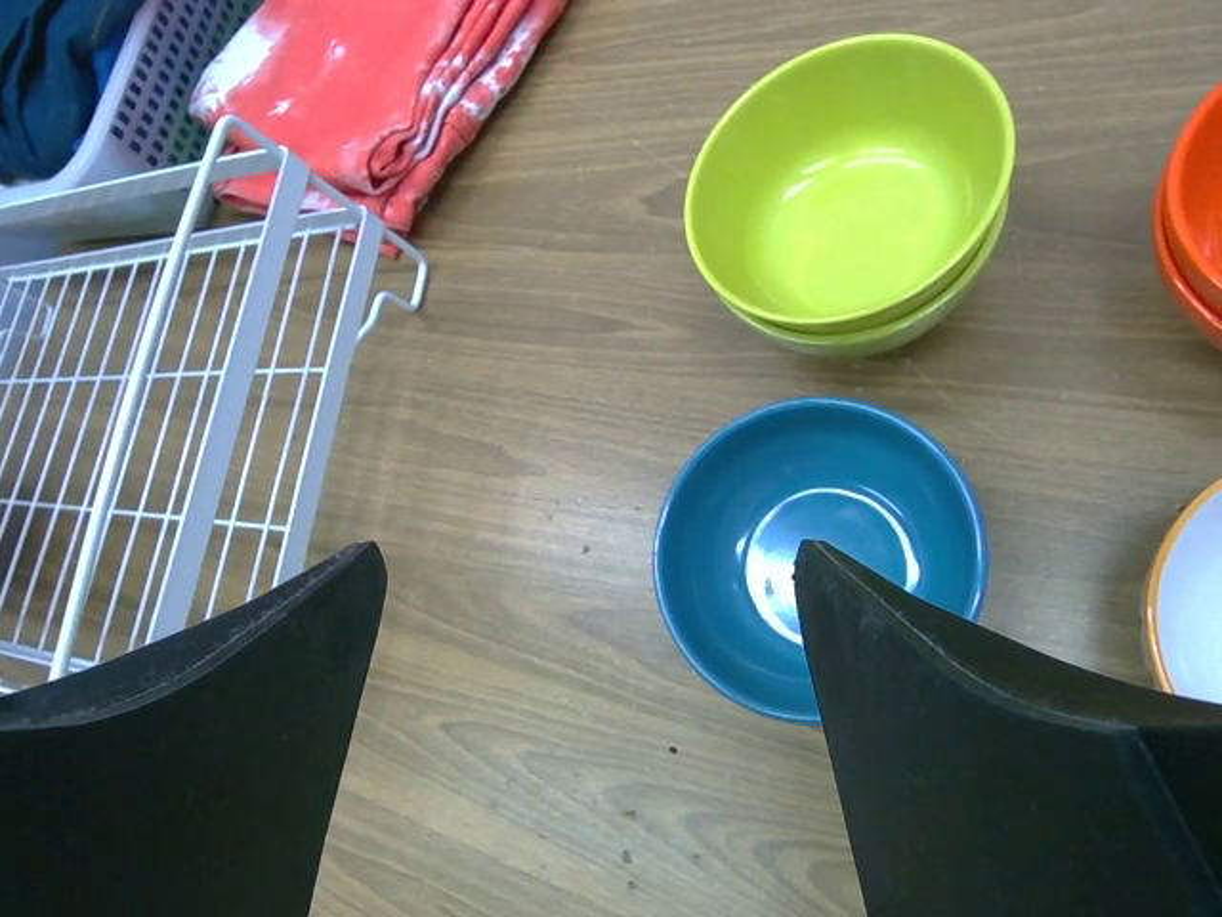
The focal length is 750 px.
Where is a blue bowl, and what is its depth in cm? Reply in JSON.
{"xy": [837, 472], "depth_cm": 29.6}
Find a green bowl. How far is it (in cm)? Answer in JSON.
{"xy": [850, 182], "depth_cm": 30.1}
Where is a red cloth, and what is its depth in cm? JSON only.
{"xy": [375, 90], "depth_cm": 44.9}
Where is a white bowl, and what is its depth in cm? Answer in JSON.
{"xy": [1186, 577], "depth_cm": 21.5}
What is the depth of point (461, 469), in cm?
39.2
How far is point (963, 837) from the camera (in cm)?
7.8
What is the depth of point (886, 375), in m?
0.314
